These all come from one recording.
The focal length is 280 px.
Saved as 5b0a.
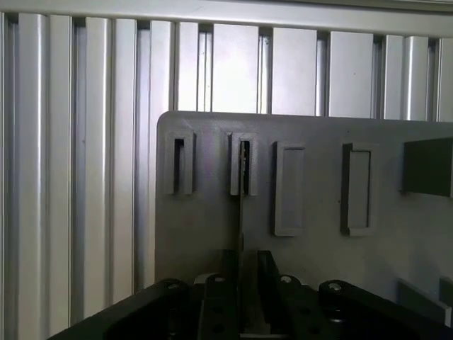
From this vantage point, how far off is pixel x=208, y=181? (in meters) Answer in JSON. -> {"answer_m": 0.174}
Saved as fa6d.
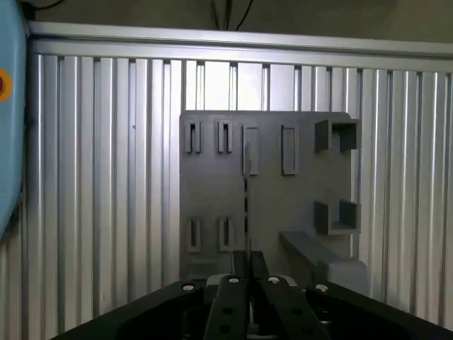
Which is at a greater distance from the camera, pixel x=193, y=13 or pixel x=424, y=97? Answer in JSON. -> {"answer": "pixel x=193, y=13"}
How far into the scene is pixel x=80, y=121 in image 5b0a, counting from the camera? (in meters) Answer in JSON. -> {"answer_m": 0.178}
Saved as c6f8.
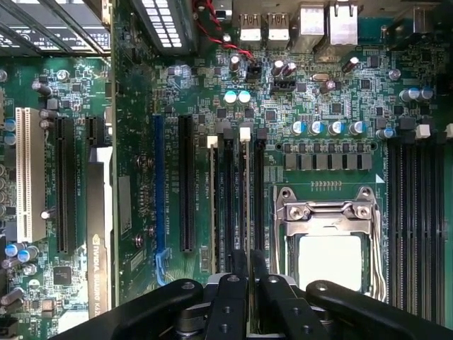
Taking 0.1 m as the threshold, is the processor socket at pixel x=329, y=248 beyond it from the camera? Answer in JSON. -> {"answer": true}
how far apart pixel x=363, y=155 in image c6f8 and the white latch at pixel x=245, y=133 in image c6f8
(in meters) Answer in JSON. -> {"answer_m": 0.083}
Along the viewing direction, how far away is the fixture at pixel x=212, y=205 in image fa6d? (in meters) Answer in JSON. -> {"answer_m": 0.326}
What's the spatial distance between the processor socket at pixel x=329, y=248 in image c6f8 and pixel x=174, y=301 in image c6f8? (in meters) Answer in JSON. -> {"answer_m": 0.128}
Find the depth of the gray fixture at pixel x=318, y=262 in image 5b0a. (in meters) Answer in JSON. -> {"answer_m": 0.180}
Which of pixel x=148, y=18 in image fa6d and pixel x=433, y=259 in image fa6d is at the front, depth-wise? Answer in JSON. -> {"answer": "pixel x=433, y=259 in image fa6d"}
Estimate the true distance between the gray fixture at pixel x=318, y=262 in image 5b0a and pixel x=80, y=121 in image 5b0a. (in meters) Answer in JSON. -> {"answer_m": 0.179}
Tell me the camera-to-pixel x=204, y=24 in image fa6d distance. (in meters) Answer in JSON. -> {"answer_m": 1.162}
